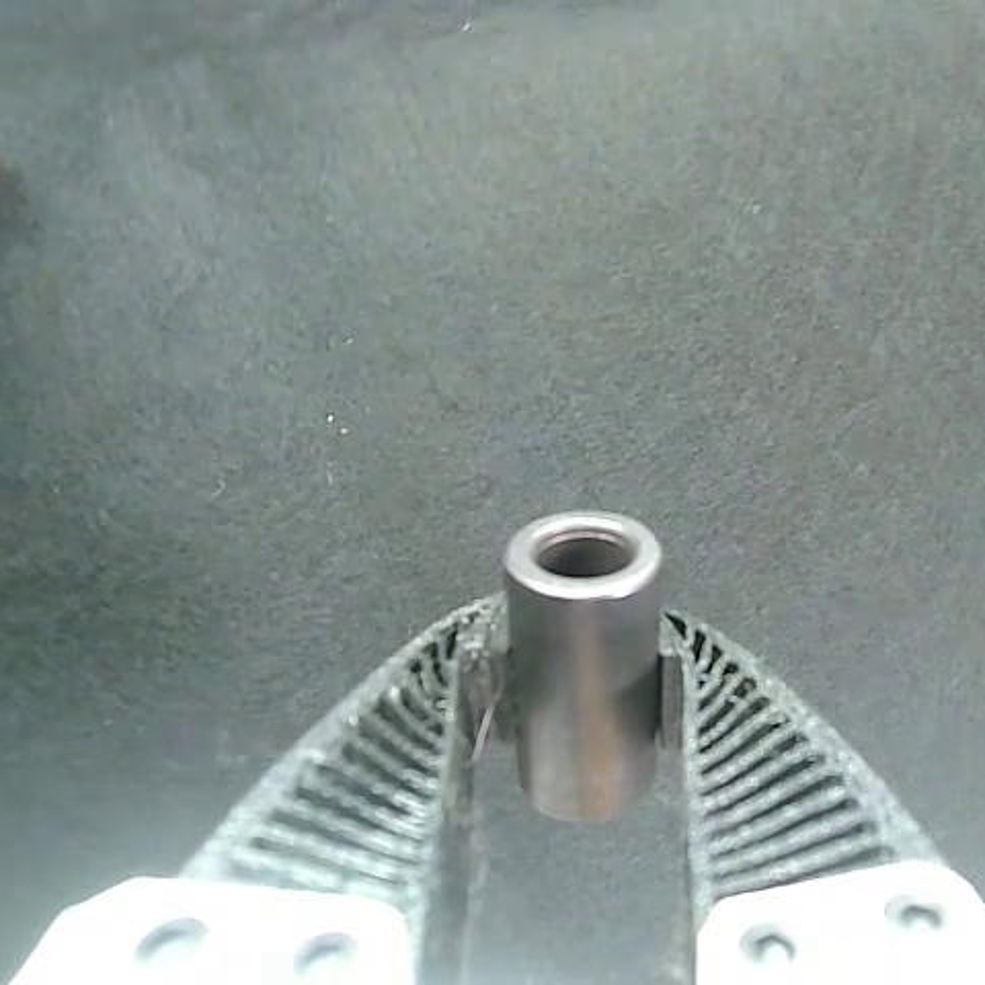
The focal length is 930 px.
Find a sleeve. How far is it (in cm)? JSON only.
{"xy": [583, 606], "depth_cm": 10.9}
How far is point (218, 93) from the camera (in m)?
0.229
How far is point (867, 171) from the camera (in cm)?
29.6
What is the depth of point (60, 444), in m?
0.199
